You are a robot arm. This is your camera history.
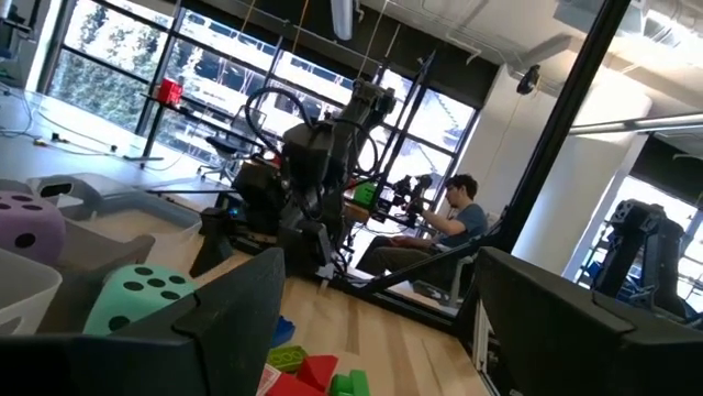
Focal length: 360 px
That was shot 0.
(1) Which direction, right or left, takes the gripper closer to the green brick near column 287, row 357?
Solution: left
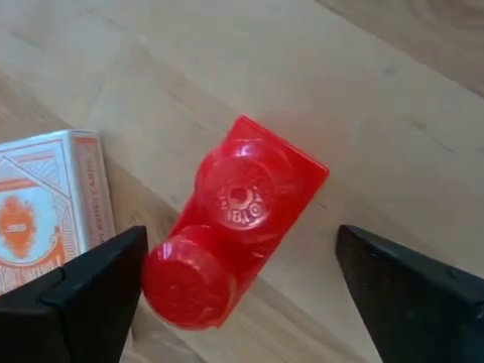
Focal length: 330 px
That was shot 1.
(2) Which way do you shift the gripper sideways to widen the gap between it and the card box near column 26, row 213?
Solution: right
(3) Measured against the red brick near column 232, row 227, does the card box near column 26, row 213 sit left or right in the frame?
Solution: left
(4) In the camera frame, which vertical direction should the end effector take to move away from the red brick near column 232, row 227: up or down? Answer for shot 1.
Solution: down
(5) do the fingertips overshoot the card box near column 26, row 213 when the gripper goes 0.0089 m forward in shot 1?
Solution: Nope
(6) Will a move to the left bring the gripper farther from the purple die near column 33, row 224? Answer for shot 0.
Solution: Nope
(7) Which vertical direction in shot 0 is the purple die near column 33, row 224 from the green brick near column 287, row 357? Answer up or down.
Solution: up
